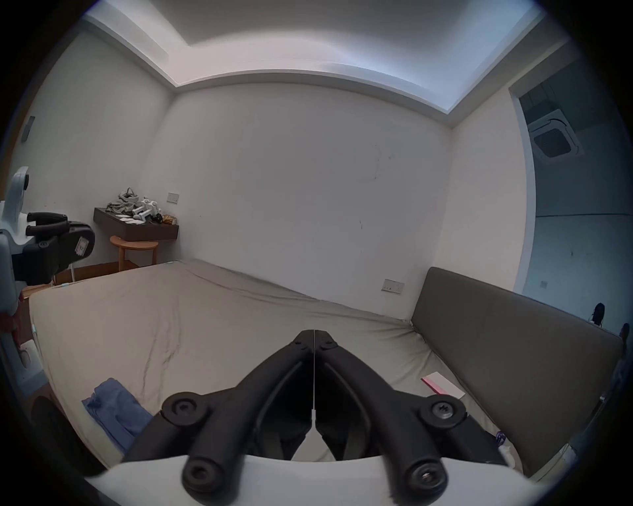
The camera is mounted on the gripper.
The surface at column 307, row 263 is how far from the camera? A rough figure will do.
143 centimetres.

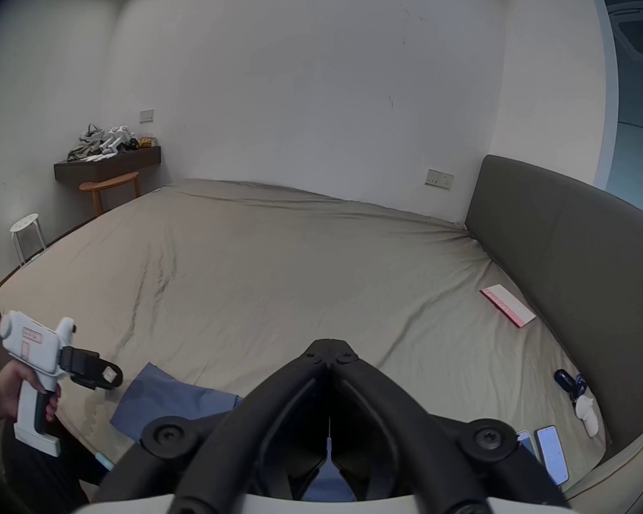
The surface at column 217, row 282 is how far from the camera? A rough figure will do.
60 centimetres.

